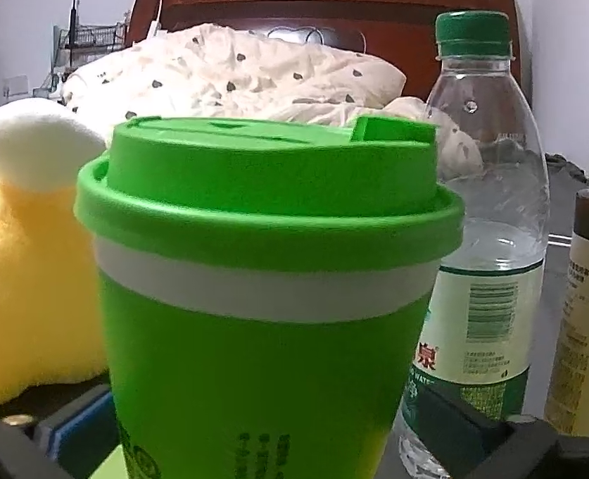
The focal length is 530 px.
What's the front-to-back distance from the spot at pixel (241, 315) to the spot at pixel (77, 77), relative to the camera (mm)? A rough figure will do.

Approx. 999 millimeters.

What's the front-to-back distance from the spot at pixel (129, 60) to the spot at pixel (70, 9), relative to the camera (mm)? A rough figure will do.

Approx. 947 millimeters.

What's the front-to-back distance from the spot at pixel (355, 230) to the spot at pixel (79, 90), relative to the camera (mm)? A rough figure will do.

Approx. 950 millimeters.

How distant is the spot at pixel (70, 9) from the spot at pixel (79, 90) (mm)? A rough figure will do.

Approx. 1367 millimeters.

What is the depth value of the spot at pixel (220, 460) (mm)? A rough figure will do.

Approx. 91 millimeters.

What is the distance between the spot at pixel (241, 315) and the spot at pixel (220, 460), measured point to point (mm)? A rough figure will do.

Approx. 31 millimeters.

